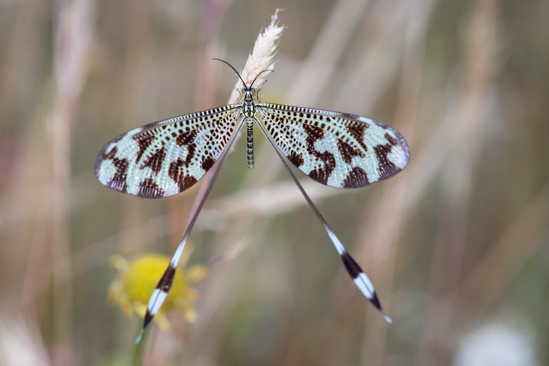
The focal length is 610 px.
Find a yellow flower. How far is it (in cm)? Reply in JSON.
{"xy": [146, 282], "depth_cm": 11.6}
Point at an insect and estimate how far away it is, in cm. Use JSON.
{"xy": [288, 138], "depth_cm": 10.8}
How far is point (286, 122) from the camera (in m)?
0.108
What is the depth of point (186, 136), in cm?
10.3
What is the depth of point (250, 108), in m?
0.106
